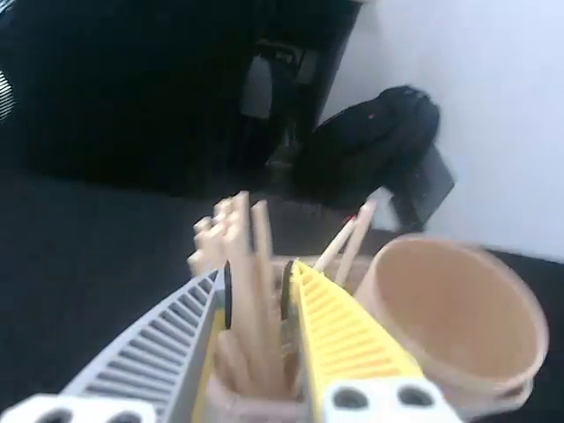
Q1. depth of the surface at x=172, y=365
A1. Estimated at 0.084 meters.

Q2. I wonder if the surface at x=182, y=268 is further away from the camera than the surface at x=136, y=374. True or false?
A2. True

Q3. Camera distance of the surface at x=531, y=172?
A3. Maybe 0.746 meters.

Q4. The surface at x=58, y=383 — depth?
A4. Approximately 0.284 meters.

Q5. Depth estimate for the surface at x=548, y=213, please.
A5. It's roughly 0.708 meters from the lens.

